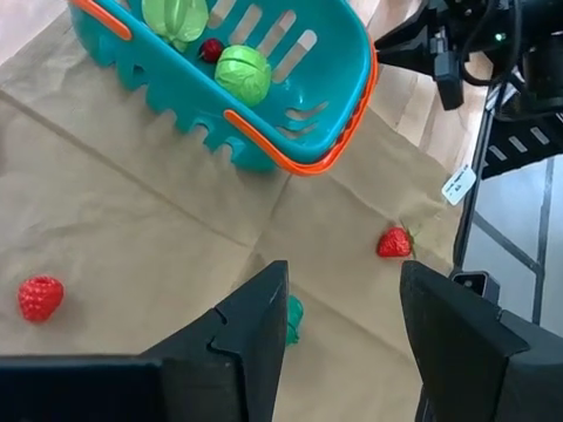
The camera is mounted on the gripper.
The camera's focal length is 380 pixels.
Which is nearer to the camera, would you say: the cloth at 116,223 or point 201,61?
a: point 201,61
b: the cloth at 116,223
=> b
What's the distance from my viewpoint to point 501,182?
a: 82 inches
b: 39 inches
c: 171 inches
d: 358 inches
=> a
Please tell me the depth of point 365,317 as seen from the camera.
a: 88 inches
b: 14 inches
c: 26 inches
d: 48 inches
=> b
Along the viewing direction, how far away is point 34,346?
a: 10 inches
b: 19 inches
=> a
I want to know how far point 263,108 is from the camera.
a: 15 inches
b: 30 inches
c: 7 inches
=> a
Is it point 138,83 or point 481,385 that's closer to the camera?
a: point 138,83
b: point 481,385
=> b
